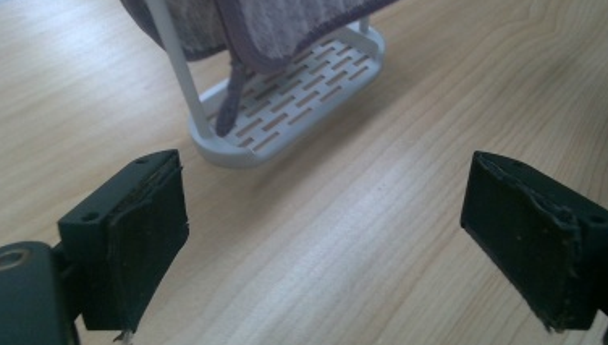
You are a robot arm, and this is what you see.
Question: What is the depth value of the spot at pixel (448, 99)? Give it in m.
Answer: 0.258 m

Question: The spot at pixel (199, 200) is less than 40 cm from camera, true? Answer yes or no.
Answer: yes

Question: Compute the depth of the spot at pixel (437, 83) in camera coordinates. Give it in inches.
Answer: 10.5 in

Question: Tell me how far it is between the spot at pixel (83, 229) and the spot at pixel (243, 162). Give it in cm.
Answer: 15.7 cm

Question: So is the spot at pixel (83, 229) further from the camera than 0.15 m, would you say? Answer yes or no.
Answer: no

